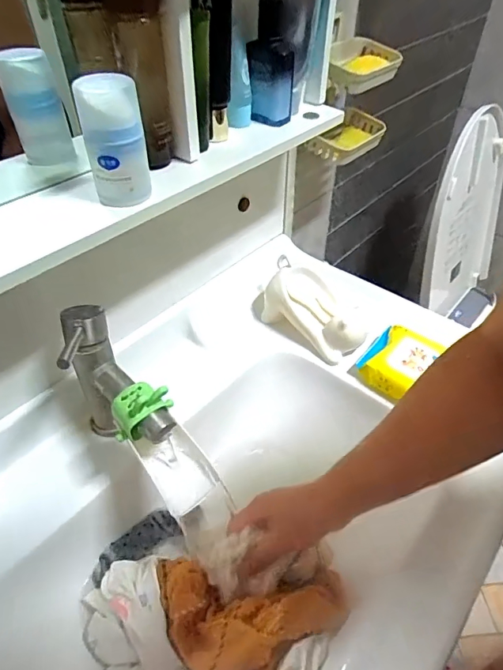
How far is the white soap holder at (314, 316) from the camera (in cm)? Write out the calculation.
Endpoints: (266, 284), (362, 344)
Real span ~ 16.1 cm
Span in pixels = sqrt((362 - 266)**2 + (344 - 284)**2) = 113 px
Focal length ~ 450 px
Depth = focal length * real span / span in pixels = 450 * 16.1 / 113 = 64.1 cm
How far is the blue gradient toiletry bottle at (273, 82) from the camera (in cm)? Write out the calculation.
Endpoints: (270, 39), (276, 126)
Real span ~ 10.1 cm
Span in pixels = sqrt((276 - 270)**2 + (126 - 39)**2) = 87 px
Depth = focal length * real span / span in pixels = 450 * 10.1 / 87 = 52.2 cm
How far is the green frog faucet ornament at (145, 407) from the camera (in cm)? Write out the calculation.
Endpoints: (116, 437), (166, 387)
Real span ~ 6.8 cm
Span in pixels = sqrt((166 - 116)**2 + (437 - 387)**2) = 71 px
Depth = focal length * real span / span in pixels = 450 * 6.8 / 71 = 43.1 cm
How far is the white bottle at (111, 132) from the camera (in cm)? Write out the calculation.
Endpoints: (100, 73), (127, 207)
Real span ~ 11.4 cm
Span in pixels = sqrt((127 - 100)**2 + (207 - 73)**2) = 137 px
Depth = focal length * real span / span in pixels = 450 * 11.4 / 137 = 37.4 cm
